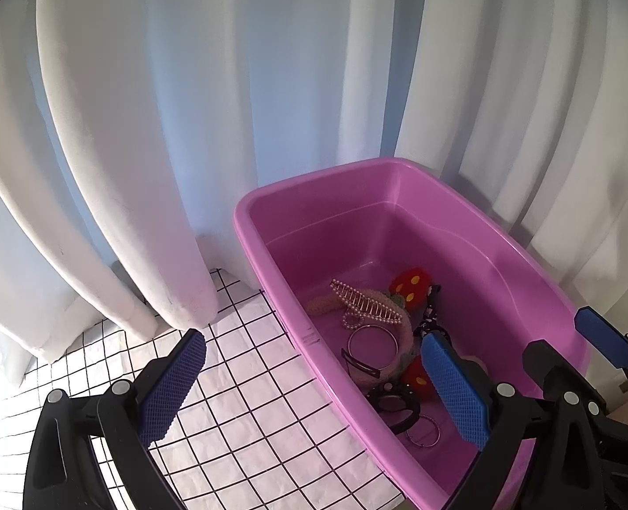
Of the spot at pixel [366, 208] and the spot at pixel [167, 157], the one sitting further away is the spot at pixel [366, 208].
Ranking the spot at pixel [304, 453] and the spot at pixel [329, 318] by depth, the farther comes out as the spot at pixel [329, 318].
The camera is separated from the spot at pixel [92, 352] by 0.297 m.
In camera coordinates, the spot at pixel [241, 312] has a depth of 0.376 m.
The distance between the lens and the spot at pixel [414, 190] is 0.338 m.
The vector from the spot at pixel [329, 318] to the spot at pixel [366, 208] has a length of 0.162 m.
